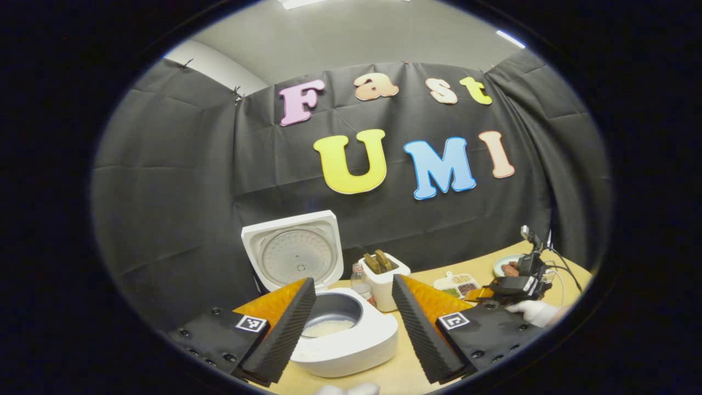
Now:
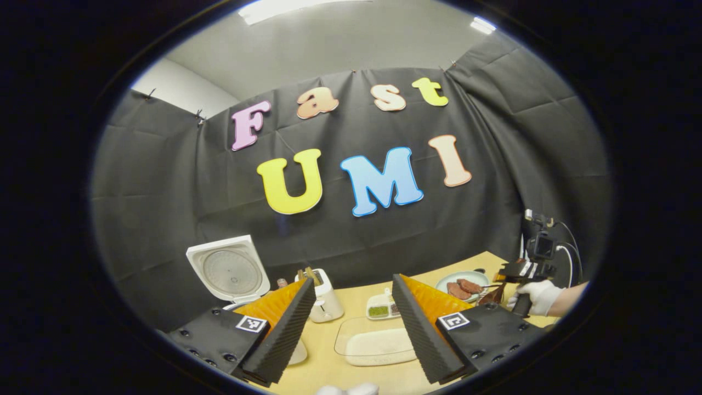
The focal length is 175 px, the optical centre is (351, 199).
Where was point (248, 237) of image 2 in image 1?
[329, 212]
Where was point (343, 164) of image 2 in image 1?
[406, 147]
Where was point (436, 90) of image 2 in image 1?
[481, 89]
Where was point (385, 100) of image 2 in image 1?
[440, 93]
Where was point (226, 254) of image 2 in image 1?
[299, 234]
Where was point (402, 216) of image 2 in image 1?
[457, 203]
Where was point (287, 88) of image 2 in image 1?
[339, 71]
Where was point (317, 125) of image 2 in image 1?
[377, 107]
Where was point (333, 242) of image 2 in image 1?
[393, 225]
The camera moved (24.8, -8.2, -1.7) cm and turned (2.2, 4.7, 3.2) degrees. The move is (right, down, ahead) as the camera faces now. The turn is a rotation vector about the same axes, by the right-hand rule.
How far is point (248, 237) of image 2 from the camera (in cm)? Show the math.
In image 1: (329, 212)
Lens distortion: too large to triangulate
Depth by eye ≈ 50.8 cm
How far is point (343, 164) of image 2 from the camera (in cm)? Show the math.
In image 1: (406, 147)
Lens distortion: too large to triangulate
Depth by eye ≈ 89.7 cm
